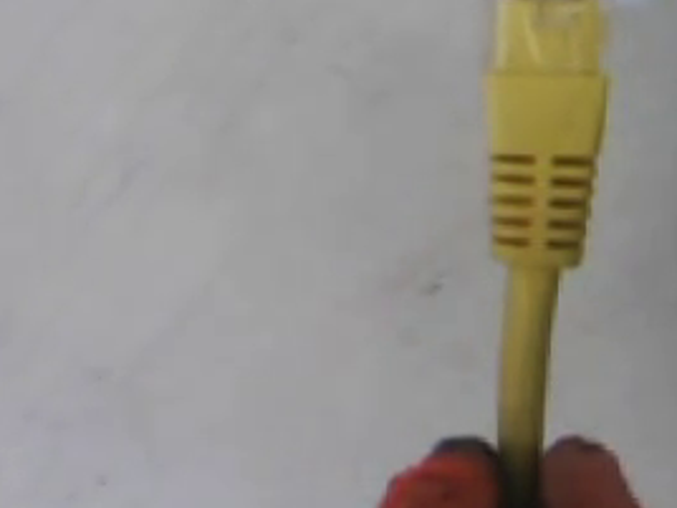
Between pixel <587, 496> and pixel <226, 16>, the lens is nearest to pixel <587, 496>.
The camera is separated from pixel <150, 466> by 18 centimeters.
Looking through the camera, pixel <41, 420> is about 18 centimeters away.
The estimated depth of pixel <322, 337> from the camera is 17 centimeters.
Between pixel <329, 79> and pixel <562, 114>, the one lying at greater depth is pixel <329, 79>.
A straight line from pixel <322, 337> to pixel <329, 79> would be 4 centimeters long.
As the crow flies, pixel <226, 16> to pixel <562, 114> is 8 centimeters.
The vector from pixel <41, 420> to pixel <587, 496> has a length of 10 centimeters.
